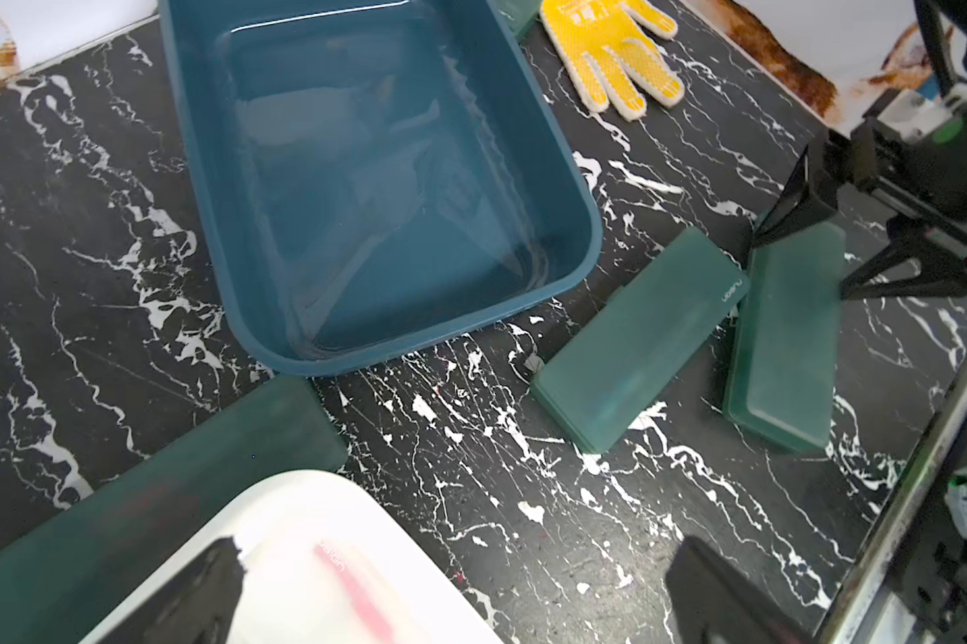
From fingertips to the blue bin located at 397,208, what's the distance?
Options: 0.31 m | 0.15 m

0.31 m

